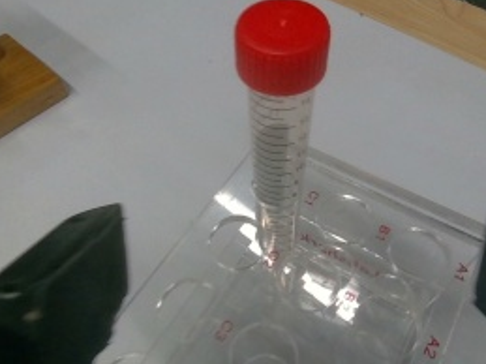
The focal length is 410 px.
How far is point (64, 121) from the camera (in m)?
0.248
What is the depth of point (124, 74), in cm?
26.9
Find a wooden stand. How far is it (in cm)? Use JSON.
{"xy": [19, 85], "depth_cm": 24.3}
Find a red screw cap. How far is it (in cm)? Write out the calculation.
Position in the image: (282, 25)
Opposite edges: (235, 46), (327, 46)
Size in the image = 327 − 235 = 92 px
Real size ≈ 1.9 cm
Depth = focal length × real size ÷ size in the image = 410 × 1.9 ÷ 92 = 8.5 cm
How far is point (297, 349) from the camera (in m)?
0.107
